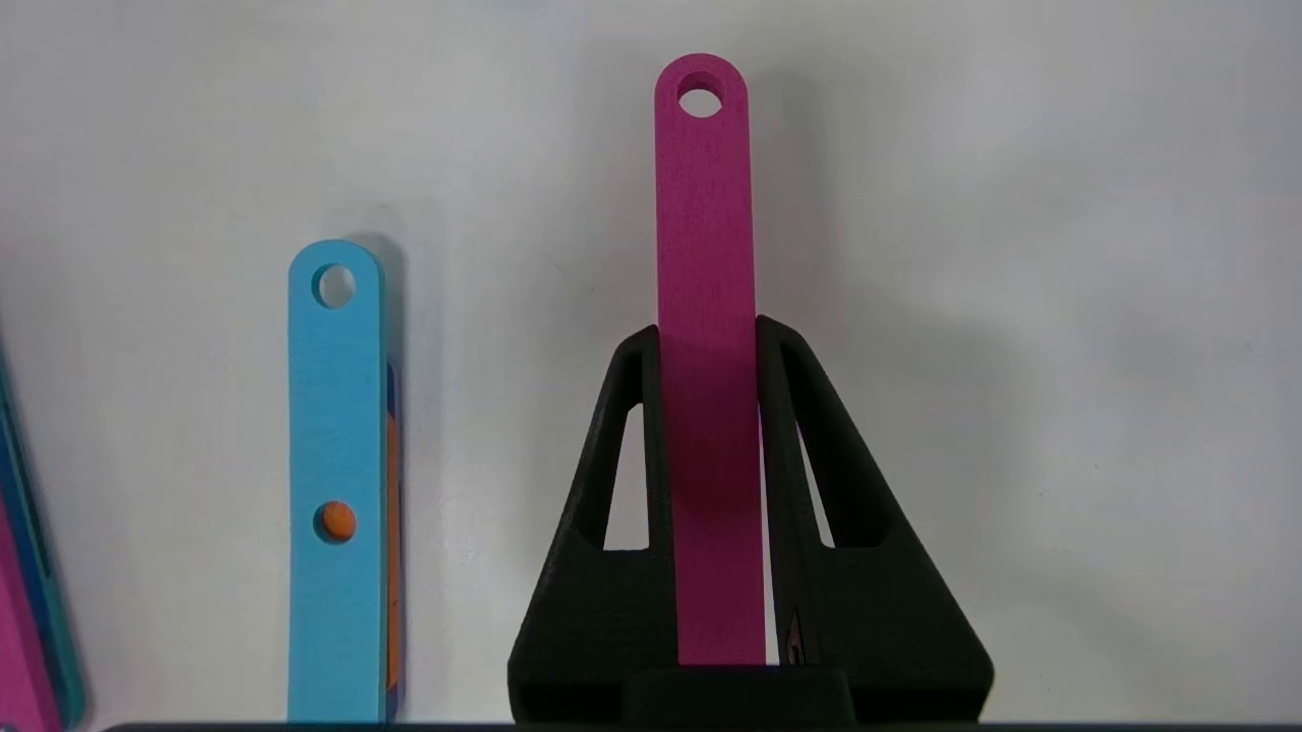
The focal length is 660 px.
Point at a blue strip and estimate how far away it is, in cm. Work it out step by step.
Location: (336, 487)
Edge pixels: (289, 481), (384, 481)
Size in the image = 384 - 289 = 95 px
Actual size ≈ 2.0 cm
Distance from the camera = focal length * actual size / size in the image = 660 * 2.0 / 95 = 13.9 cm
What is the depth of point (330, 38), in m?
0.151
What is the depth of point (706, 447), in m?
0.125
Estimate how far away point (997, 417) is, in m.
0.143
